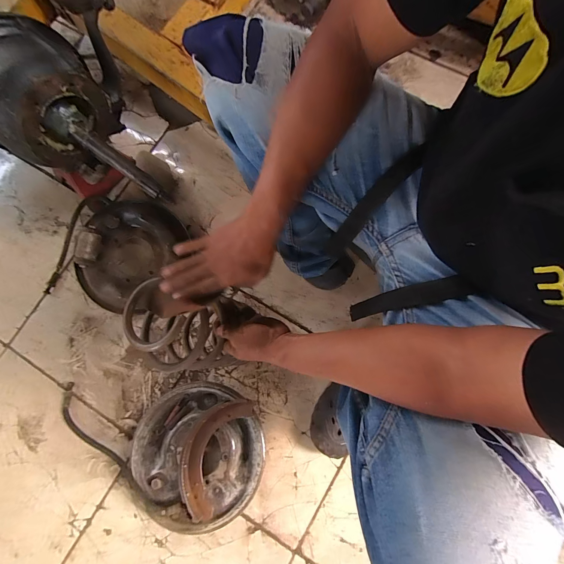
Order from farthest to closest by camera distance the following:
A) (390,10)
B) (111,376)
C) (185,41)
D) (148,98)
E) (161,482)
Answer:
(148,98) > (111,376) > (161,482) > (185,41) > (390,10)

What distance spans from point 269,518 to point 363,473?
440mm

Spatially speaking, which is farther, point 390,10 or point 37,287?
point 37,287

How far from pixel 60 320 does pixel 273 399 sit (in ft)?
1.783

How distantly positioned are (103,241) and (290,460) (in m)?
0.656

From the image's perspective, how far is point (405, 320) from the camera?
353 mm

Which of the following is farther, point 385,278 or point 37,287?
point 37,287

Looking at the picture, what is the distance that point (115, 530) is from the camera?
60.5cm

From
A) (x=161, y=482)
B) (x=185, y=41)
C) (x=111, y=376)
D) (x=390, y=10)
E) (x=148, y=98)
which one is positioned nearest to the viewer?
(x=390, y=10)

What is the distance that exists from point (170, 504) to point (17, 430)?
0.395 metres

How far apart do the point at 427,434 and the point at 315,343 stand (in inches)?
5.77

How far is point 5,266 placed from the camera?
71.9cm

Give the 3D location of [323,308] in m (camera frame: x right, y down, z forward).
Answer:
(0.099, 0.064, 0.688)

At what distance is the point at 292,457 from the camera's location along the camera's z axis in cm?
62.7

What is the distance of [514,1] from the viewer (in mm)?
170

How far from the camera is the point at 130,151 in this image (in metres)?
0.774

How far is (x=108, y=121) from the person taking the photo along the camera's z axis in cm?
52.1

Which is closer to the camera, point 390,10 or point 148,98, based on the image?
point 390,10

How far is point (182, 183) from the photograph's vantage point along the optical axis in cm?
75.9

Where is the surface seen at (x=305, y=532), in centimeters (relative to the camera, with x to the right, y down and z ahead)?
(4.9, 52.3, 60.1)

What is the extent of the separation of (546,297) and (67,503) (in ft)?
2.920

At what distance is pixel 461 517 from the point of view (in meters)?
0.216

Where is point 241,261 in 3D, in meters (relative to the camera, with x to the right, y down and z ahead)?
(-0.052, -0.026, 0.369)
